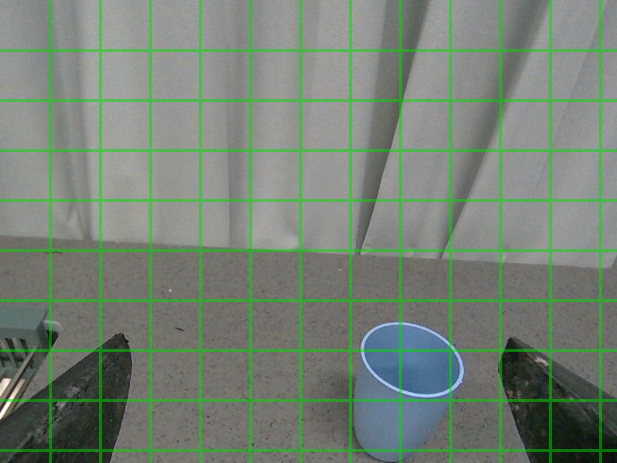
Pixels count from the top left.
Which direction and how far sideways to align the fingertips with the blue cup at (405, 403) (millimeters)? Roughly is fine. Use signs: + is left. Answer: -87
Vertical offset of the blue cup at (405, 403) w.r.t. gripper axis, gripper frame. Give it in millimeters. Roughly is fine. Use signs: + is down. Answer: +176
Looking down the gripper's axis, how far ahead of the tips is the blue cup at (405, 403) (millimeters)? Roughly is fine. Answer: 149
